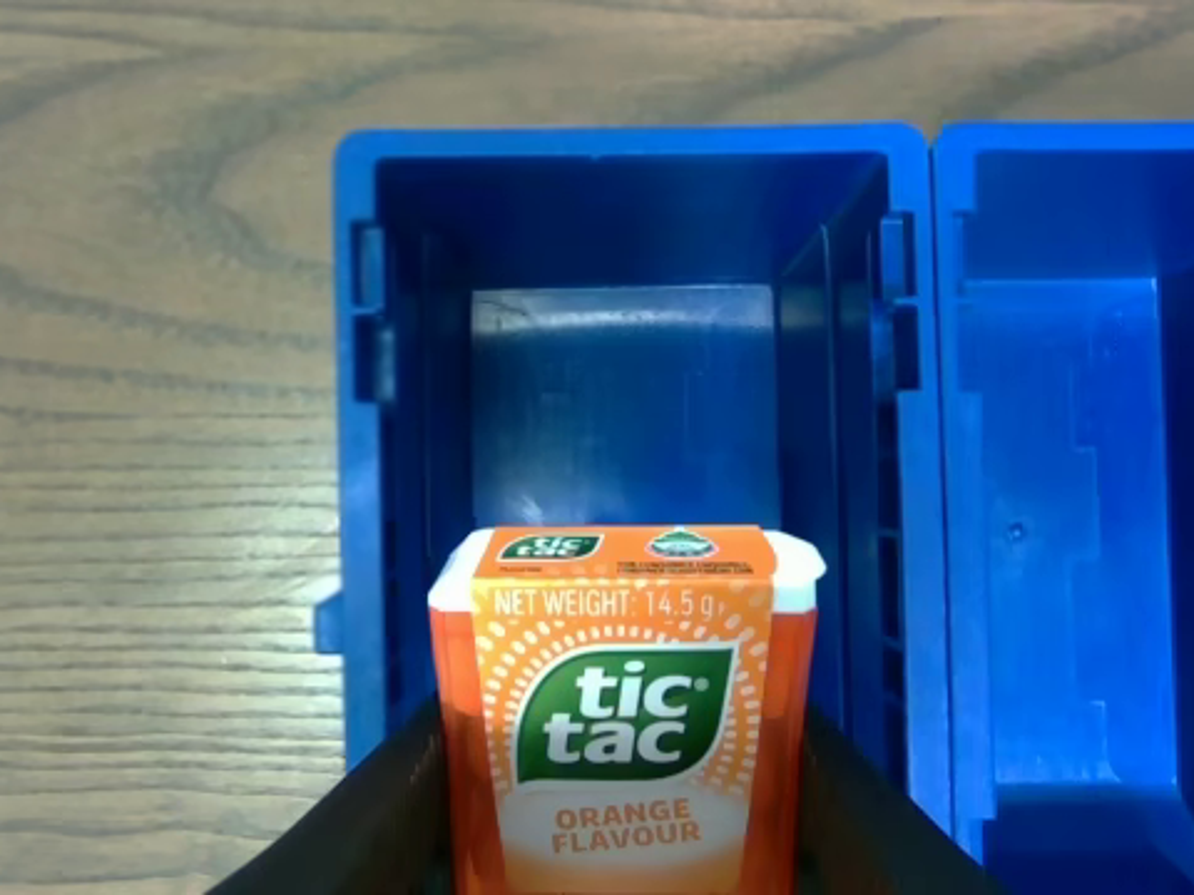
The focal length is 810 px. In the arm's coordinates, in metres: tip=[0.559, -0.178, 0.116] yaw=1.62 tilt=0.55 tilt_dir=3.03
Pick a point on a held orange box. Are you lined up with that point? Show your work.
Held orange box: at (630, 724)
Spot straight below the gripper: (609, 747)
Offset right in the image ≈ 0.001 m
Offset up in the image ≈ 0.008 m
Image right, in the arm's axes = (cos(yaw), sin(yaw)) = (cos(1.62), sin(1.62)) = (-0.049, 0.999)
Image up, in the arm's axes = (-sin(yaw), cos(yaw)) = (-0.999, -0.049)
Move = offset right × image right + offset up × image up = 0.001 × (-0.049, 0.999) + 0.008 × (-0.999, -0.049) = (-0.008, 0.001) m
Goal = tip + move = (0.559, -0.178) + (-0.008, 0.001) = (0.551, -0.177) m
Length of the move = √((-0.008)² + 0.001²) = 0.008 m
Lined up (within 0.02 m)? 0.008 < 0.02, so yes
